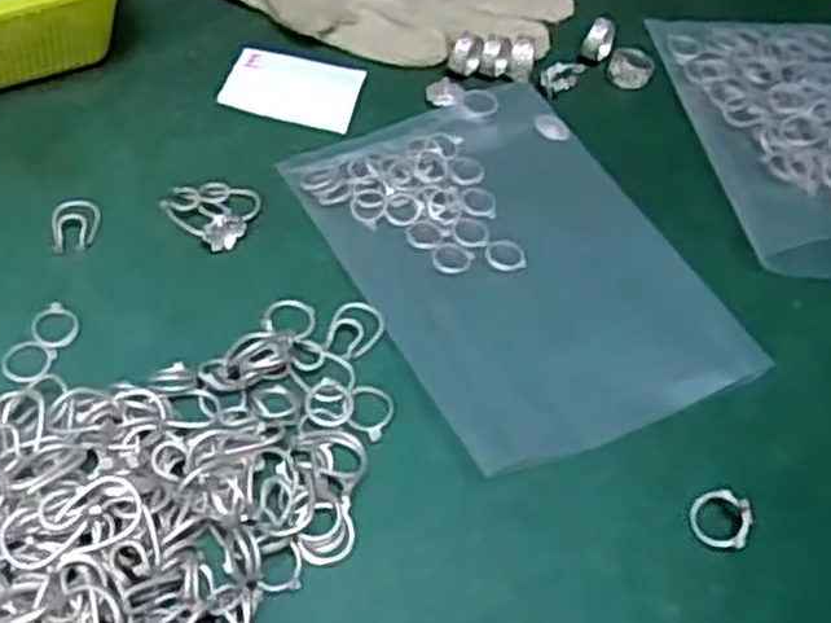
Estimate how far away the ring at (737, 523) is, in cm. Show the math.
Edge pixels: (688, 519), (754, 519)
True size: about 2.5 cm
Size in the image = 754 - 688 = 66 px
Focal length: about 950 px
Distance = focal length * true size / size in the image = 950 * 2.5 / 66 = 36.0 cm
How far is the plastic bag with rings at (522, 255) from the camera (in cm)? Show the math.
Edge pixels: (421, 113), (636, 430)
True size: about 17.9 cm
Size in the image = sqrt((636 - 421)^2 + (430 - 113)^2) = 383 px
Distance = focal length * true size / size in the image = 950 * 17.9 / 383 = 44.4 cm
